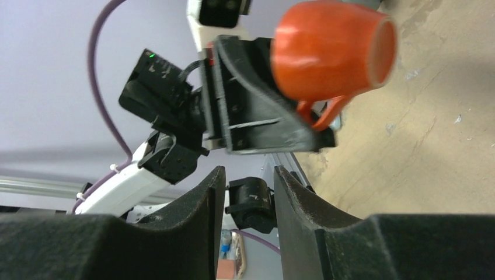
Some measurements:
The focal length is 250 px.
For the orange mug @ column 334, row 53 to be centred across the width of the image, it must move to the left.
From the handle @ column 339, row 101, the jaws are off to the left as seen in the photo.
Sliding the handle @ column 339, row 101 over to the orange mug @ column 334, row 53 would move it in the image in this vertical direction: up.
